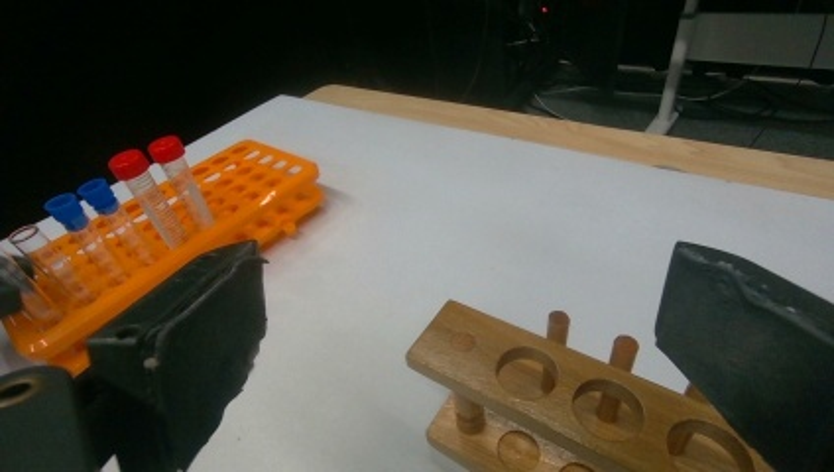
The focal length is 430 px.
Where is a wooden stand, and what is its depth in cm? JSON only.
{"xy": [547, 410], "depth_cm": 14.8}
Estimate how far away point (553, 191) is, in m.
0.384
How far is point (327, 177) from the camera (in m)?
0.460
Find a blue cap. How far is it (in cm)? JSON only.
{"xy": [65, 209], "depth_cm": 25.5}
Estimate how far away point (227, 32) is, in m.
1.199
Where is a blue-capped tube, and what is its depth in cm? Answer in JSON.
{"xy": [97, 191], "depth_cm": 26.3}
